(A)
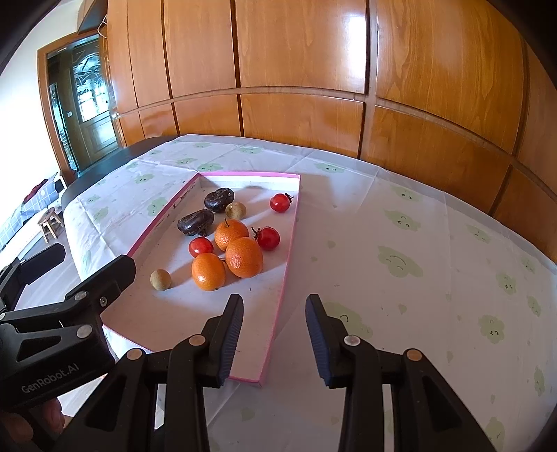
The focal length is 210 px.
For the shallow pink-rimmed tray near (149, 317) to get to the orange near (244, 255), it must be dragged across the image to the right.
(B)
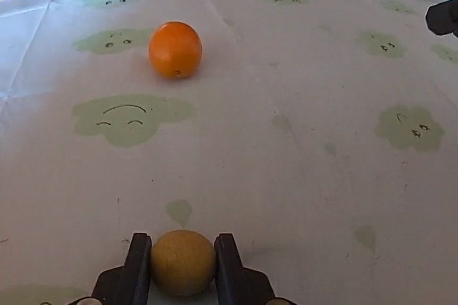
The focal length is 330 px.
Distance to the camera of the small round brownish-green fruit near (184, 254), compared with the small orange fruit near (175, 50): closer.
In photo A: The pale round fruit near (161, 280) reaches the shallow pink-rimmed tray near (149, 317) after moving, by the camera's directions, 12 mm to the left, 40 mm down and 13 mm back.
